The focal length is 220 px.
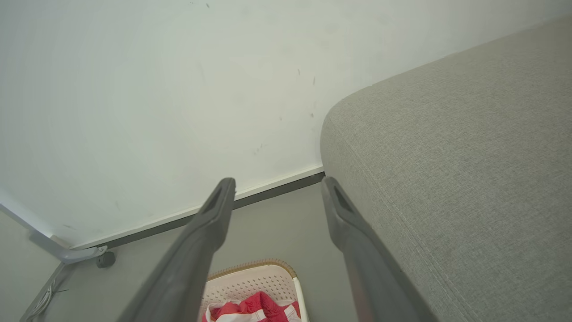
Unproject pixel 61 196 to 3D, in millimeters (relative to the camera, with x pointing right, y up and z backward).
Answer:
(-793, -67, -723)

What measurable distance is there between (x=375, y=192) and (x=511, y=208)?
13.2 cm

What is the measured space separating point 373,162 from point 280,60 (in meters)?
0.392

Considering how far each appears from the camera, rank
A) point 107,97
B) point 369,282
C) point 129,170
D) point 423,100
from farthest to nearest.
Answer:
point 129,170 → point 107,97 → point 423,100 → point 369,282

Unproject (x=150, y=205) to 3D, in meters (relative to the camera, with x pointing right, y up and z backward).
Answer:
(-0.493, -0.099, -0.779)

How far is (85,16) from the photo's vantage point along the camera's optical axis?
1.479 ft

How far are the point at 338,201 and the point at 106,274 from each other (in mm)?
1041

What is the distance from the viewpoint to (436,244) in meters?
0.200

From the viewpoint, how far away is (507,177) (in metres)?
0.192

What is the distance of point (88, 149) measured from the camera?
63.8 centimetres

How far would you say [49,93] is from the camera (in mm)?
535

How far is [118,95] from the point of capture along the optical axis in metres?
0.559

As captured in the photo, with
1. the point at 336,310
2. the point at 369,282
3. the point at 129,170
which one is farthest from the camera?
the point at 129,170

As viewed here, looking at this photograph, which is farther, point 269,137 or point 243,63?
point 269,137

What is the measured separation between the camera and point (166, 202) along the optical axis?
0.780 meters

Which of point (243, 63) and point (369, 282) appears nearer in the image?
point (369, 282)

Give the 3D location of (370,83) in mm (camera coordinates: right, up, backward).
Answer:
(234, 262, -595)

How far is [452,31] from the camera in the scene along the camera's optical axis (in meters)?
0.531

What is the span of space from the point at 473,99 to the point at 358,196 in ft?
0.666

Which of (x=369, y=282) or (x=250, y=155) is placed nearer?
(x=369, y=282)

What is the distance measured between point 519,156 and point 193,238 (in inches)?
11.54

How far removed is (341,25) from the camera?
0.512 m

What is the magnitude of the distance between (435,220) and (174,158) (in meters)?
0.698
